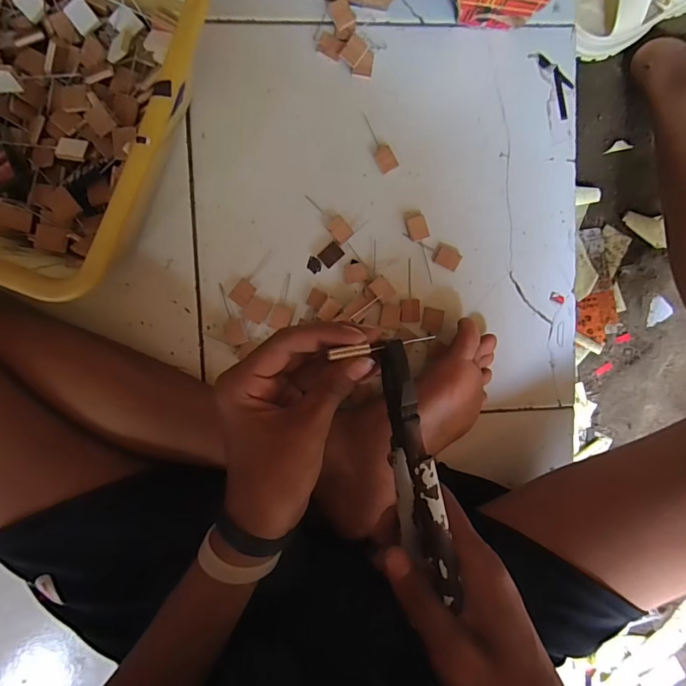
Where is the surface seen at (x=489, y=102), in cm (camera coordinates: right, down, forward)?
(15.2, -24.8, 44.3)

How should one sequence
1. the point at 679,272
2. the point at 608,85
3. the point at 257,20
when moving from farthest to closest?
1. the point at 608,85
2. the point at 679,272
3. the point at 257,20

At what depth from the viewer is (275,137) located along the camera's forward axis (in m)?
0.430

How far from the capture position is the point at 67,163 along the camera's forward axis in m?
0.375

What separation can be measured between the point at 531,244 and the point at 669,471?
0.245m

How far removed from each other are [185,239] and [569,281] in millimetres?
403

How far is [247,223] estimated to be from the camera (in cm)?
43.0

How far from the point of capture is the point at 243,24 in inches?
16.33

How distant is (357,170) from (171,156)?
182 millimetres

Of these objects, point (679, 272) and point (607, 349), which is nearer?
point (679, 272)

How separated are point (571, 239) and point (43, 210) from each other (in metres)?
0.505

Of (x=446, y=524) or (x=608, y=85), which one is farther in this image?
(x=608, y=85)

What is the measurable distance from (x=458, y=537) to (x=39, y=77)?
0.489 m

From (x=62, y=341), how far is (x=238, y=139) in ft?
0.825

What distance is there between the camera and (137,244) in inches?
16.62

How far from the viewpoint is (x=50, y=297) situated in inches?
12.12

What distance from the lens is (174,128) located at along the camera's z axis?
41.4 centimetres

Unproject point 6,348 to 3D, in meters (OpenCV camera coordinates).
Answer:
(-0.276, 0.005, 0.352)

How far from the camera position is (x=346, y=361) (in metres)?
0.252

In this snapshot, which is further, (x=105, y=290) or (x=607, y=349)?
(x=607, y=349)

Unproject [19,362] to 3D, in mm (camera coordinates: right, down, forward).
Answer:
(-266, 16, 353)

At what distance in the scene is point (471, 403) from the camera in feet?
1.381

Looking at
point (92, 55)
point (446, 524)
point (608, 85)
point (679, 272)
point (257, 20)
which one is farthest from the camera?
point (608, 85)
